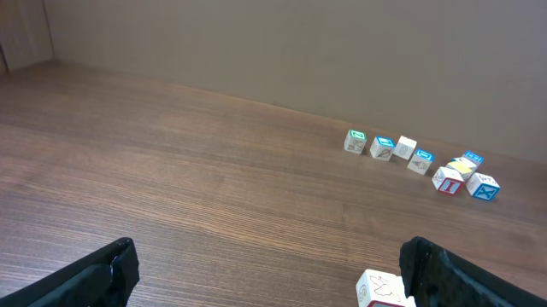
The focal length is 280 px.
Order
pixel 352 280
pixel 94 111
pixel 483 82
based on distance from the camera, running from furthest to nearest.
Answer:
1. pixel 483 82
2. pixel 94 111
3. pixel 352 280

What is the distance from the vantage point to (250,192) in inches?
14.14

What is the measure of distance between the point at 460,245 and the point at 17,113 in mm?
648

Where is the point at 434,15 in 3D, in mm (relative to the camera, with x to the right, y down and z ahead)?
(289, -252, 498)

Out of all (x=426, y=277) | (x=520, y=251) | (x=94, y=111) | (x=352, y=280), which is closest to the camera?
(x=426, y=277)

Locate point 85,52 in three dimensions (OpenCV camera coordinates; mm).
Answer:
(-417, -225, 605)

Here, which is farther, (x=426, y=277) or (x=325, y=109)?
(x=325, y=109)

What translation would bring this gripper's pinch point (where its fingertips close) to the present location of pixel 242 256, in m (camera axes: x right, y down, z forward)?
(-0.032, 0.068, 0.181)

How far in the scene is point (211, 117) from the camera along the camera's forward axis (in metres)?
0.514

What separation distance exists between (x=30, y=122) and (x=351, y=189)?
0.477m

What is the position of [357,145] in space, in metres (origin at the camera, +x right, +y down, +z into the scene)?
(0.147, -0.016, 0.495)

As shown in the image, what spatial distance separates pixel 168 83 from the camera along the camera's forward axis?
60.9 cm

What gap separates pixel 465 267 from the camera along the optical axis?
0.230ft

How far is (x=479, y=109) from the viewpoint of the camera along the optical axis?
574 mm

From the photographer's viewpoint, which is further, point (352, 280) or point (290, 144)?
point (290, 144)

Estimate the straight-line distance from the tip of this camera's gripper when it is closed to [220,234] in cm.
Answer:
21.3

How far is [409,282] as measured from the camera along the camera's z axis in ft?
0.303

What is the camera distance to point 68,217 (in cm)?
27.6

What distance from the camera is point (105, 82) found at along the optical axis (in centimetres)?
55.7

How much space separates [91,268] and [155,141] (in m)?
0.373

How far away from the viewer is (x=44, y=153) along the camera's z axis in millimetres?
349

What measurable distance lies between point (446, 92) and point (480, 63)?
75 mm

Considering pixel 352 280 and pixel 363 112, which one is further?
pixel 363 112

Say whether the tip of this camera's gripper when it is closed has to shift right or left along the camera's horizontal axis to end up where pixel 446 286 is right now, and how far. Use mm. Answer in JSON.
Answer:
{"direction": "right", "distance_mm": 47}

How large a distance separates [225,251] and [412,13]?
1.688ft

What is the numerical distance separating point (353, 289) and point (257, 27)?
48.2 centimetres

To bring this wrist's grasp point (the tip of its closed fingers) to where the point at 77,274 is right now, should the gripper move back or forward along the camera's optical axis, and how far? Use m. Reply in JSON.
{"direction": "back", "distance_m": 0.028}
